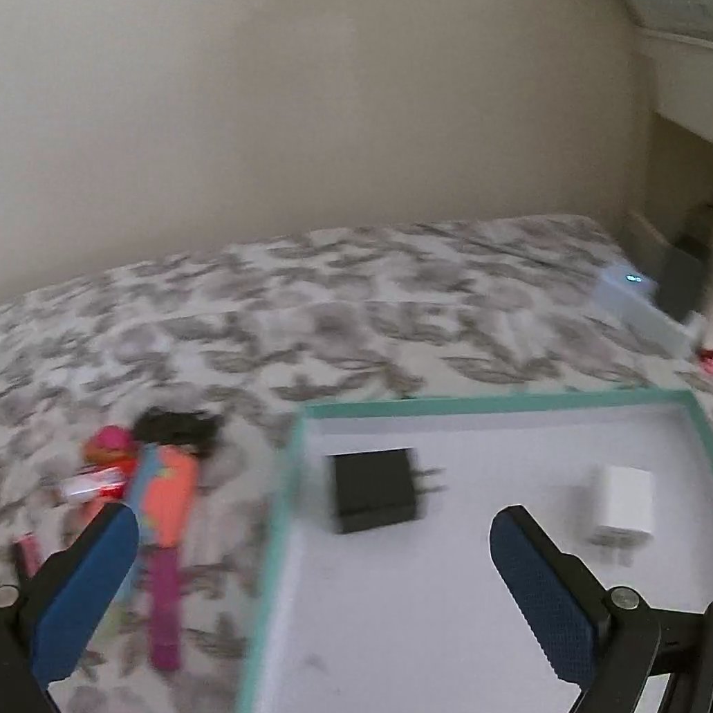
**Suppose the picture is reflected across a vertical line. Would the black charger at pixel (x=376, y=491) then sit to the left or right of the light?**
Right.

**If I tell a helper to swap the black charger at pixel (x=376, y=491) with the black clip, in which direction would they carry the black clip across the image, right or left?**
Right.

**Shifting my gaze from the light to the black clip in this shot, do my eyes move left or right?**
Left.

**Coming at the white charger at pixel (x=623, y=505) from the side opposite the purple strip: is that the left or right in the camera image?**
Right.

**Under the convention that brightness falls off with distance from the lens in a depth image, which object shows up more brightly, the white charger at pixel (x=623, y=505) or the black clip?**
The white charger.

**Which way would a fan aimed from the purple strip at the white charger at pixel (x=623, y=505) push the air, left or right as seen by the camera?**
Right.

